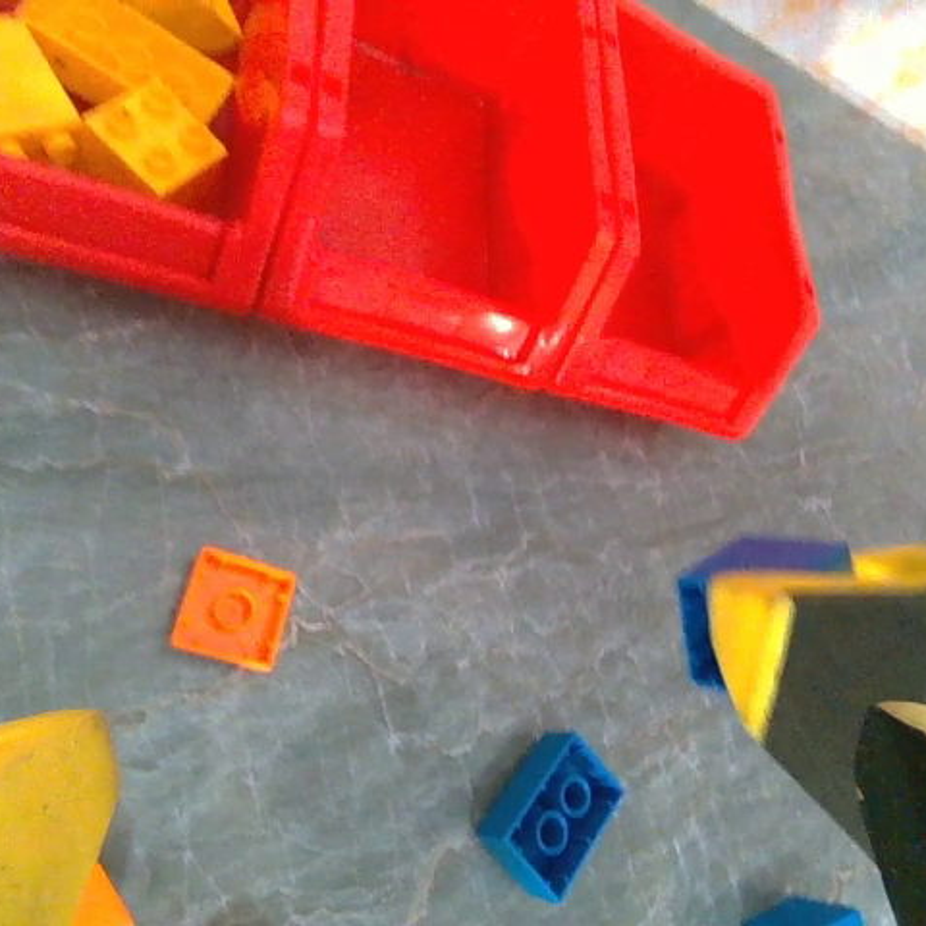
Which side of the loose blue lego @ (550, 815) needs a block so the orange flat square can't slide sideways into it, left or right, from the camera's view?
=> left
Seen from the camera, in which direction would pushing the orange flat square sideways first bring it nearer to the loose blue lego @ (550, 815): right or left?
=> right
